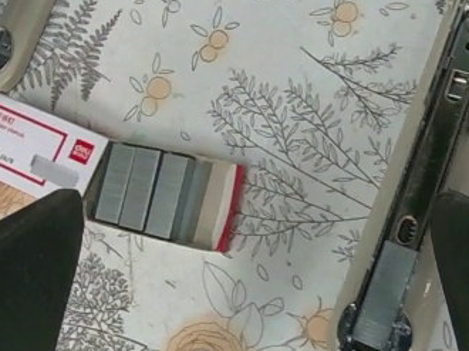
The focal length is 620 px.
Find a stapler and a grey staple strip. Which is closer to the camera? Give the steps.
Stapler: at (388, 300), depth: about 21.0 cm
Grey staple strip: at (141, 179), depth: about 27.5 cm
Depths: 21.0 < 27.5
Answer: stapler
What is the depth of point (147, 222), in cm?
27.0
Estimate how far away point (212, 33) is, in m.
0.290
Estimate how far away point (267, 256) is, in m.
0.258
